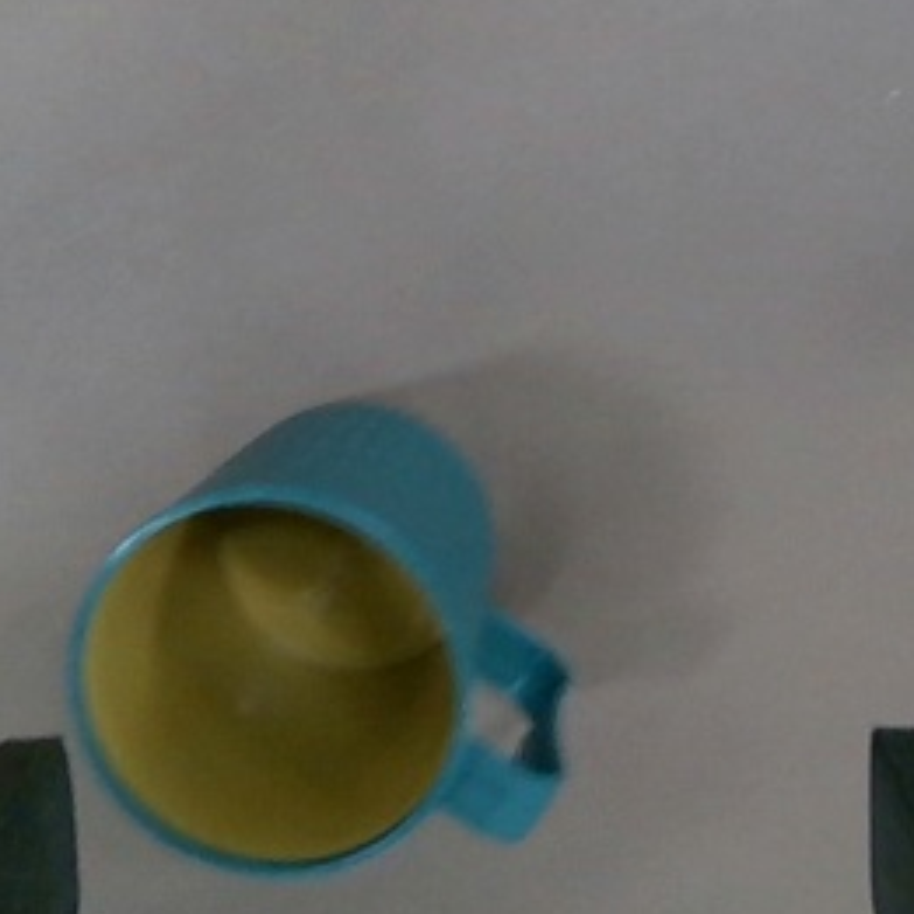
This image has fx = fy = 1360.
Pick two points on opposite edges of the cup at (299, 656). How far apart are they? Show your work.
Physical size ≈ 8.3 cm
Opposite edges: (215, 473), (386, 845)
Size in the image = sqrt((386 - 215)^2 + (845 - 473)^2) = 409 px
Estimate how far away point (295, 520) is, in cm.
36.2
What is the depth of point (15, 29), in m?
0.356
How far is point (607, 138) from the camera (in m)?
0.352
